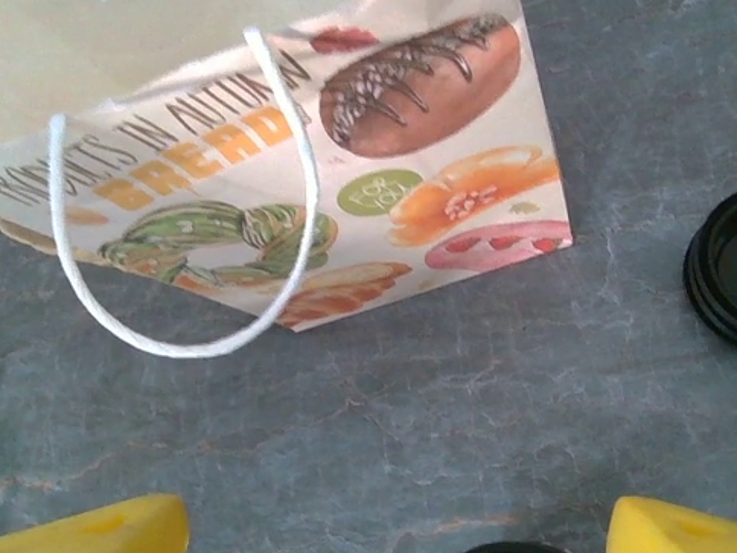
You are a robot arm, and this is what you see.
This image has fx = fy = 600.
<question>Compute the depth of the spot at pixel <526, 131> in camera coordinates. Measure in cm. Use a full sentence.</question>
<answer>The camera is separated from the spot at pixel <526, 131> by 25.1 centimeters.</answer>
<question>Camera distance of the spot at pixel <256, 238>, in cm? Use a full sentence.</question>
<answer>The z-distance from the camera to the spot at pixel <256, 238> is 28.3 centimeters.</answer>
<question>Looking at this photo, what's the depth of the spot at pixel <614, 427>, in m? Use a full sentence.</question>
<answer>The camera sees the spot at pixel <614, 427> at a depth of 0.345 meters.</answer>
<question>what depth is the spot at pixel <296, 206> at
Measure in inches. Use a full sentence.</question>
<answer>The z-distance from the camera to the spot at pixel <296, 206> is 10.4 inches.</answer>
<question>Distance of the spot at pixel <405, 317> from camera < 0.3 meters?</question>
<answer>No</answer>
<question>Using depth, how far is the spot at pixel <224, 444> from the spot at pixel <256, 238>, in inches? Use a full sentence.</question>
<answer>The real-world distance between the spot at pixel <224, 444> and the spot at pixel <256, 238> is approximately 8.9 inches.</answer>
